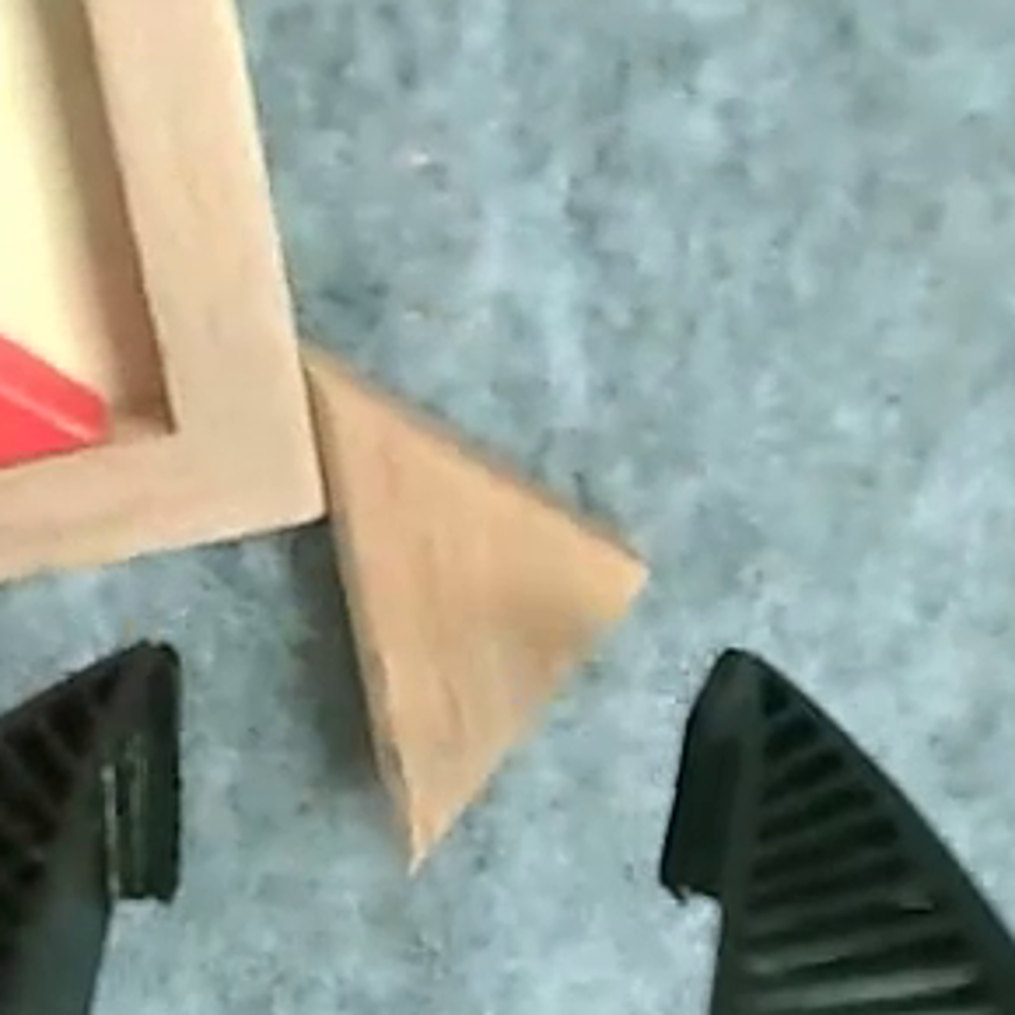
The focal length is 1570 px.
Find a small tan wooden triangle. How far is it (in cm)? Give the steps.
Location: (474, 572)
Endpoints: (348, 609), (633, 551)
Size in pixels = sqrt((633 - 348)**2 + (609 - 551)**2) = 291 px
True size ~ 2.4 cm
Distance from the camera = focal length * true size / size in pixels = 1570 * 2.4 / 291 = 12.9 cm
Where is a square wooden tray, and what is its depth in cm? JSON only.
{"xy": [169, 225], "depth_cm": 11.5}
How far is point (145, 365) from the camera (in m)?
0.12
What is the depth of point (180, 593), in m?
0.13
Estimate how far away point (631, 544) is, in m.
0.14
